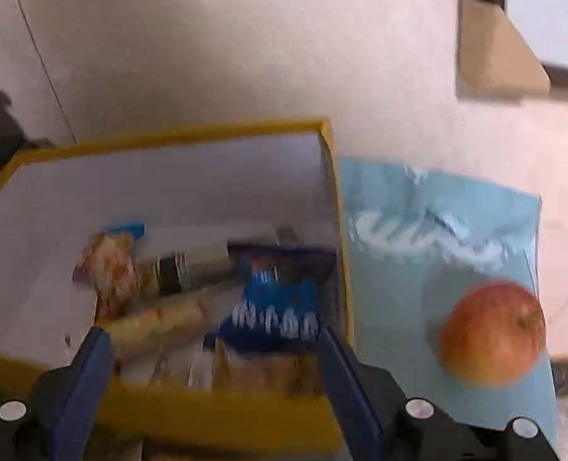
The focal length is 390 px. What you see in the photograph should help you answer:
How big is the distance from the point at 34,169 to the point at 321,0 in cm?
33.7

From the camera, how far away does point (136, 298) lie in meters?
0.32

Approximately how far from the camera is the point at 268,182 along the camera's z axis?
34.6cm

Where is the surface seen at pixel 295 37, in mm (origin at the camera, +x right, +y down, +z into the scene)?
(17, -187, 347)

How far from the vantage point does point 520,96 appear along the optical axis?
0.35 metres

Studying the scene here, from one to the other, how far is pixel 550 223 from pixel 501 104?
0.21 meters

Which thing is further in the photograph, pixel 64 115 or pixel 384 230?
pixel 64 115

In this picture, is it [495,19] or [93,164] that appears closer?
[495,19]

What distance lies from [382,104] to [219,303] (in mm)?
259

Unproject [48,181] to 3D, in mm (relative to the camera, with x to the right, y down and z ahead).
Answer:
(-248, -54, 356)

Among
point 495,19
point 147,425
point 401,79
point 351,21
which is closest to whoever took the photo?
point 147,425

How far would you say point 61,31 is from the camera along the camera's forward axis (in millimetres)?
346

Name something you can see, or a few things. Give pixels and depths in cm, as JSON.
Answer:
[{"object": "red apple", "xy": [492, 332], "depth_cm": 21.5}, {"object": "blue cloth", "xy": [442, 226], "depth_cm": 36.9}]

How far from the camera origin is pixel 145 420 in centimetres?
18.5

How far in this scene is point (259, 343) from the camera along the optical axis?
0.25 metres

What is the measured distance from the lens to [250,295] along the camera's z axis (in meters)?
0.26

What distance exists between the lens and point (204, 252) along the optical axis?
334 mm

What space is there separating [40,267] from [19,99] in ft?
0.79
